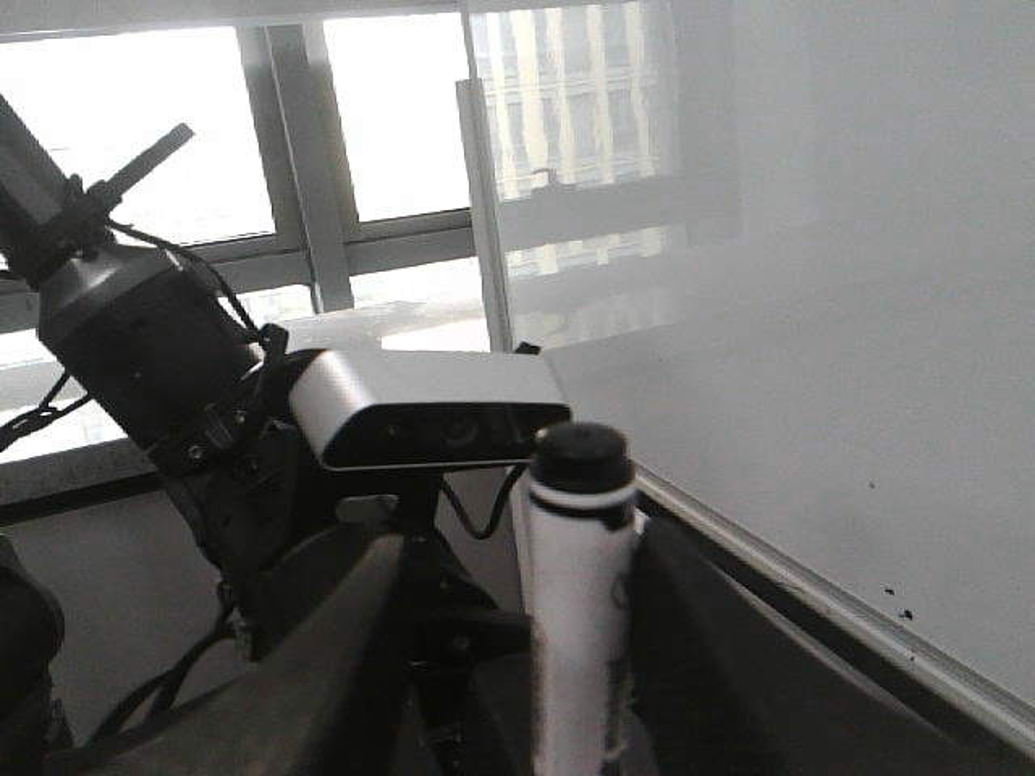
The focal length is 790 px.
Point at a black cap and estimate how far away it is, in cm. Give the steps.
Position in the image: (579, 456)
Opposite edges: (534, 457), (625, 457)
Span in pixels = 625 - 534 = 91 px
Physical span ≈ 1.2 cm
Depth = focal length * physical span / span in pixels = 790 * 1.2 / 91 = 10.4 cm
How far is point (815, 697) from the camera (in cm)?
7.1
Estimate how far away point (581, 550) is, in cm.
10.5
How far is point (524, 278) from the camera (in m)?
0.711
